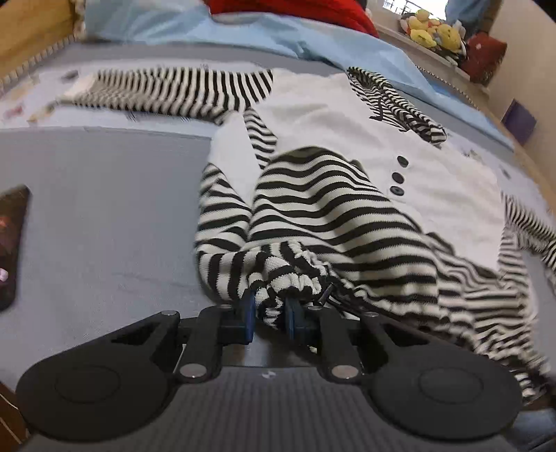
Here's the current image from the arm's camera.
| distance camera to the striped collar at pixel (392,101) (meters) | 0.470 |
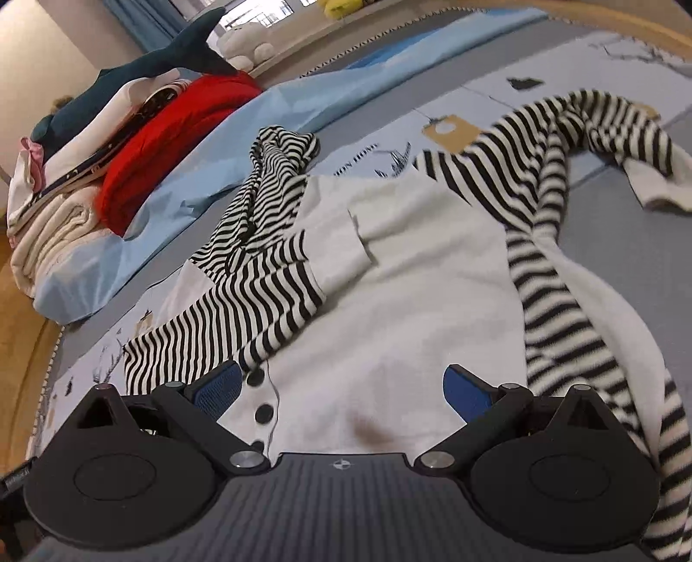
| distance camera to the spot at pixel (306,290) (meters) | 0.300 |
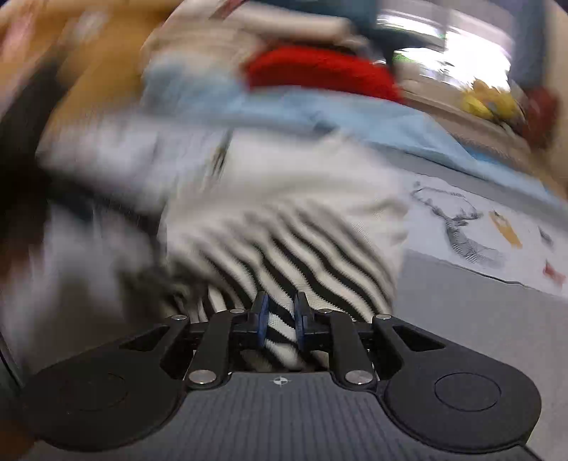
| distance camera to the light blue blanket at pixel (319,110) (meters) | 0.727 |
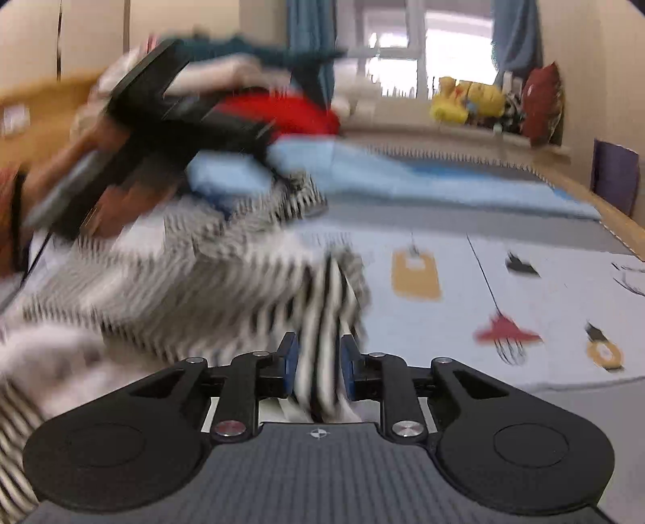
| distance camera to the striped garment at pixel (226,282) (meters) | 0.309 |
